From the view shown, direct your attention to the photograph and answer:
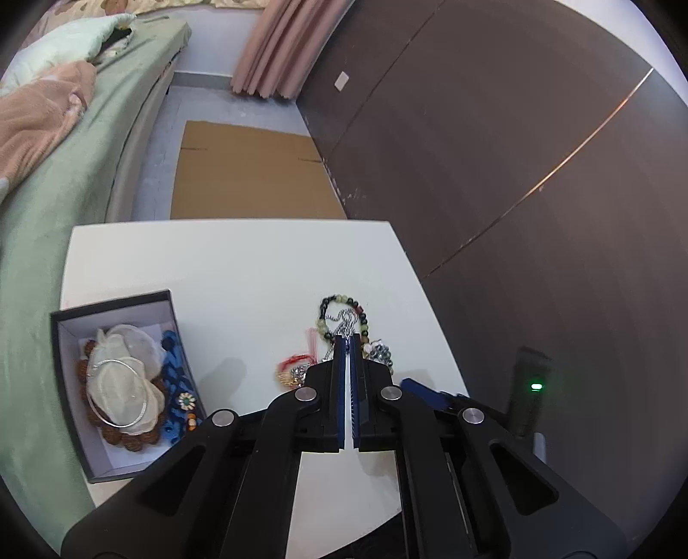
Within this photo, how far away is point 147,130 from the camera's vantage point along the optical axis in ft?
2.006

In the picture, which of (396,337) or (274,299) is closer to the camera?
(274,299)

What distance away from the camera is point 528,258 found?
0.529 metres

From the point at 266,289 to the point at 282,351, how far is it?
0.220ft

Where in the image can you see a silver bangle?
[118,393]

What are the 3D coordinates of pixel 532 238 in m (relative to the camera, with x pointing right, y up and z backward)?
(0.454, 0.089, -0.517)

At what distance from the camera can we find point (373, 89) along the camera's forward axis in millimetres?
903

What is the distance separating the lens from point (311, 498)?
171 mm

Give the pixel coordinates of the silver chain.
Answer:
(344, 322)

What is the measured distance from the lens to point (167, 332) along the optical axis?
0.574 feet

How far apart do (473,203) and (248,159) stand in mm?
895

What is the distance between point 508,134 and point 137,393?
2.733ft

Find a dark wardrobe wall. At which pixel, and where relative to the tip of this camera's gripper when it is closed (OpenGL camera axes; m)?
(516,171), offset (0.436, 0.297, -0.396)

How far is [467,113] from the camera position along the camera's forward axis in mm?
608

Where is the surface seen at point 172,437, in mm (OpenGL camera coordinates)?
(-128, -121, -138)

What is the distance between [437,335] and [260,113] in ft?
4.815

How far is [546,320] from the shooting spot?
1.613ft

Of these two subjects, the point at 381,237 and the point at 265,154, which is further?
the point at 265,154

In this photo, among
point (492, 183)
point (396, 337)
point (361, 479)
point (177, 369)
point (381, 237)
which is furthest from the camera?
point (492, 183)

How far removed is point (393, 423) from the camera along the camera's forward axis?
6.9 centimetres

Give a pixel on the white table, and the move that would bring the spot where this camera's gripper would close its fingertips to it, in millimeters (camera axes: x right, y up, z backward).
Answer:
(241, 266), offset (-106, 44, -130)
